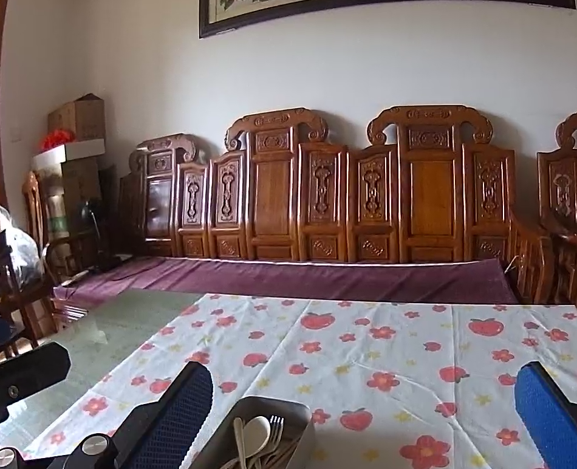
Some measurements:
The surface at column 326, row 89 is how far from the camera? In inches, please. Close to 63.1 inches.
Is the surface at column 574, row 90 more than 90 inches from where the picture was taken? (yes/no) no
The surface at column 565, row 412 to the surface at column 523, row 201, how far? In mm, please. It comes to 1585 millimeters.
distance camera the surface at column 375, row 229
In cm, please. Roughly 153.2 centimeters from the viewpoint.
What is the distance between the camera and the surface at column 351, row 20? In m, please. The camera is 1.481 meters from the surface at column 351, row 20.
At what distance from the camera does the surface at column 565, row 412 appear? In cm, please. That's 6.8 centimeters.
